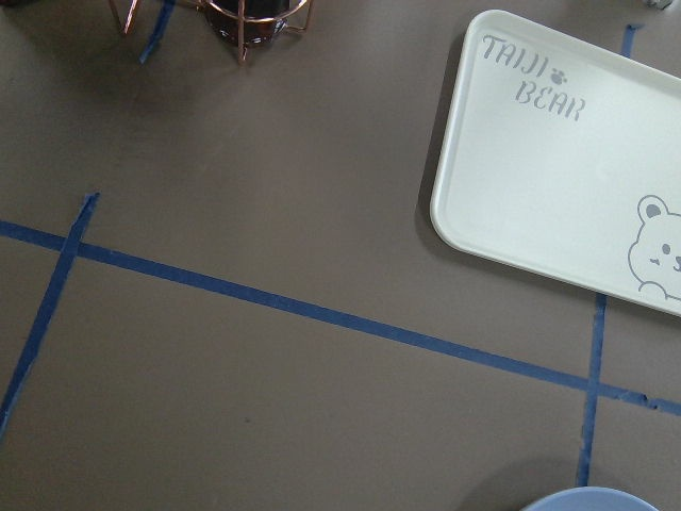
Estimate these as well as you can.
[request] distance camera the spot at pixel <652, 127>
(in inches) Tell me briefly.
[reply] Looks like 17.7 inches.
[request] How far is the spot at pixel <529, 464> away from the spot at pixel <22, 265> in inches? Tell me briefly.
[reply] Looks like 15.1 inches.
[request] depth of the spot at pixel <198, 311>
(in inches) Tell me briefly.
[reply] 13.5 inches, roughly.
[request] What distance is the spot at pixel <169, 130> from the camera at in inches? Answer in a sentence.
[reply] It's roughly 14.4 inches from the lens.
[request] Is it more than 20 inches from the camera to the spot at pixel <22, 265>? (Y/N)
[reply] N.
